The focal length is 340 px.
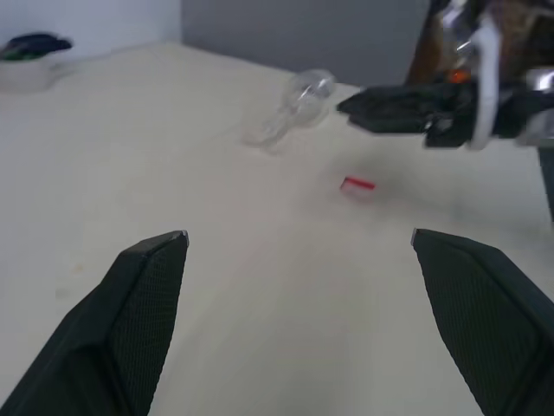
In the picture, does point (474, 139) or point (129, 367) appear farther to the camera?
point (474, 139)

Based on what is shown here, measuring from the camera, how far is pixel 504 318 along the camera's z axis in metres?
0.065

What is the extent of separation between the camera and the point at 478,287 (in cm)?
7.2

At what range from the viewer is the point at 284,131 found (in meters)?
0.449

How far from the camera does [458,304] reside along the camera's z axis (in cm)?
7.9

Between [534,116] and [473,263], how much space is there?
9.77 inches

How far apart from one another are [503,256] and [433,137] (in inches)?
9.54

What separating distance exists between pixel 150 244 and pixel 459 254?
72 mm

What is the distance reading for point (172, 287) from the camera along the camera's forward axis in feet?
0.284

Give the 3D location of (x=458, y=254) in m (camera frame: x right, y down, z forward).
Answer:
(0.041, 0.010, 0.077)

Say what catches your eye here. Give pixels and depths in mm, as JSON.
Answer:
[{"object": "small red-and-white cap", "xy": [358, 184], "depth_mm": 380}]

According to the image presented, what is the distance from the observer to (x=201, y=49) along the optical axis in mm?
861

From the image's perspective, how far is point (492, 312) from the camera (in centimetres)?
6.8

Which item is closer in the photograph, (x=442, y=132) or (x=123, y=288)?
(x=123, y=288)

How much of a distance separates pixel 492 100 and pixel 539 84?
0.125 feet

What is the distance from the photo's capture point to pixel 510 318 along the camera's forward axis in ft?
0.208

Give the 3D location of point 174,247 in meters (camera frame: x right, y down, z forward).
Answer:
(-0.027, 0.010, 0.089)

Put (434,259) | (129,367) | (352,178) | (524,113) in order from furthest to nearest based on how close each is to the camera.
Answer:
(352,178) > (524,113) > (434,259) > (129,367)
